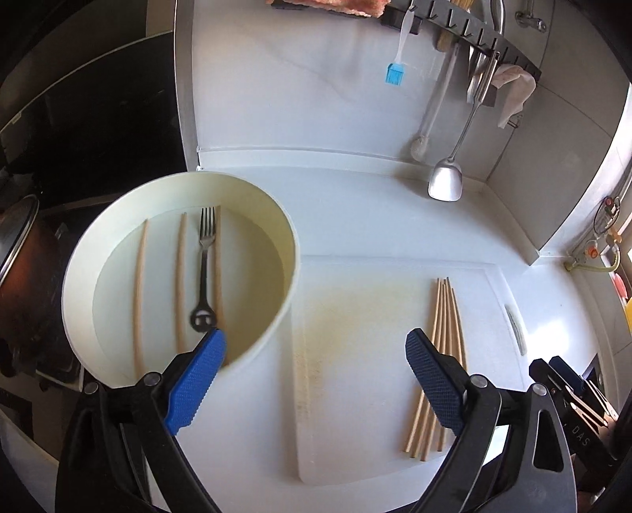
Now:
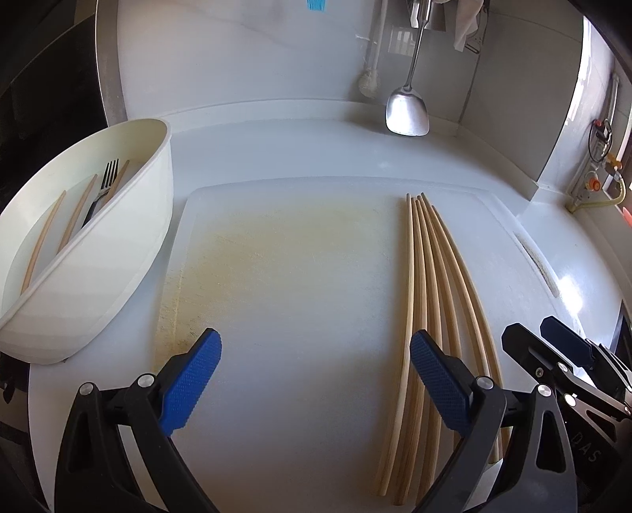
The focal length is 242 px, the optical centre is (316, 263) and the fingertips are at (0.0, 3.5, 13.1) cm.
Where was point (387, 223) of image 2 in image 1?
[423, 303]
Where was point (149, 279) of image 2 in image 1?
[277, 332]
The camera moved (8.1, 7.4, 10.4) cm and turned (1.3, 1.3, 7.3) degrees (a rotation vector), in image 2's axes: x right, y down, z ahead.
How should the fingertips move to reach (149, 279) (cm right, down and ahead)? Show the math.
Match in image 1: (277, 332)
Lens distortion: too large to triangulate
Depth ≈ 14.6 cm
Right of the camera ≈ -12.1 cm
Down from the camera ≈ 1.1 cm
From the fingertips = (right, down, depth) - fingertips = (-12.1, 1.1, 14.6) - (0.0, 3.5, 13.1) = (-12.1, -2.4, 1.5) cm
Would the fingertips close on that exact spot? no
